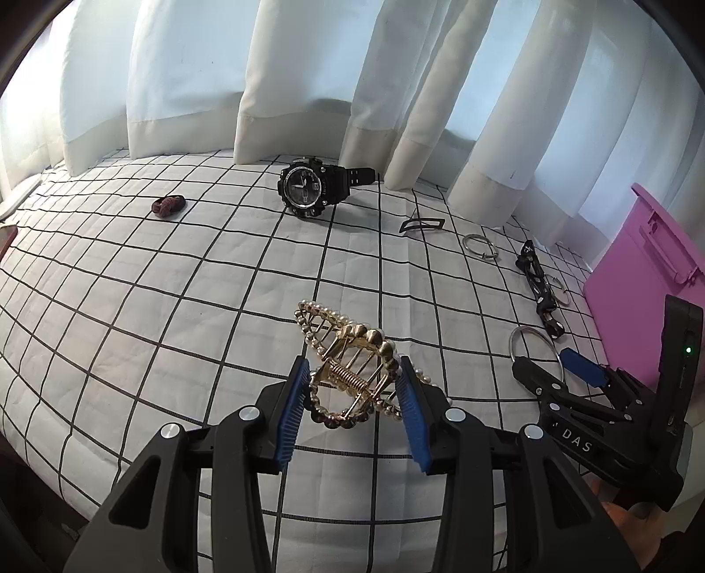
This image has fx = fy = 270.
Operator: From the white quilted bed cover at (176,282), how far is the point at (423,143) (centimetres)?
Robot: 28.2
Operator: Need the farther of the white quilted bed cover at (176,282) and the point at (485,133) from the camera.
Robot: point at (485,133)
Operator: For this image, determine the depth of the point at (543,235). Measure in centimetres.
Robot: 32.6
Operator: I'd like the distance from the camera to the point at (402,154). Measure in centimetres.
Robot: 28.0
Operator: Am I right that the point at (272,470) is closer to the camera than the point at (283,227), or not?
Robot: yes
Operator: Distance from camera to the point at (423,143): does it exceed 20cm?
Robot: yes
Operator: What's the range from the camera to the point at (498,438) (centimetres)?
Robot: 6.8
